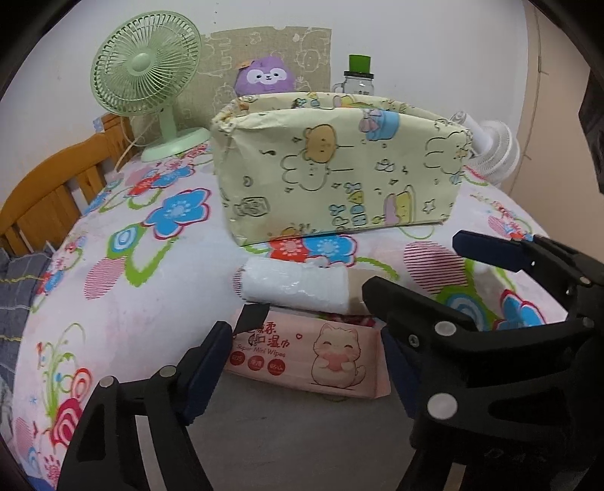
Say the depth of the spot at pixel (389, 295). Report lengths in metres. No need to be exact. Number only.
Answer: 0.09
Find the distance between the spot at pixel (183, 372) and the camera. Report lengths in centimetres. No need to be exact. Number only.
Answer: 7
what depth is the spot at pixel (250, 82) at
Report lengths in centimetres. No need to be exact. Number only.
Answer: 39
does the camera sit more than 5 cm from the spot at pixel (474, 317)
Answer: Yes.
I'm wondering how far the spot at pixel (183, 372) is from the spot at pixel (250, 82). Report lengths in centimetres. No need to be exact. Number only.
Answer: 55
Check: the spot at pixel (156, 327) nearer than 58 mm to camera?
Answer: No.
